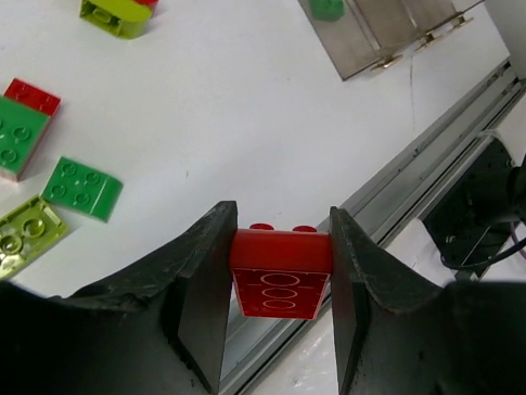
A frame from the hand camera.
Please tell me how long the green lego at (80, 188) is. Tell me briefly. 0.046 metres, roughly.
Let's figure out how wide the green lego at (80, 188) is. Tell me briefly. I'd put it at 0.030 metres.
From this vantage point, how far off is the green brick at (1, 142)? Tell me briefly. About 0.261 metres from the camera.
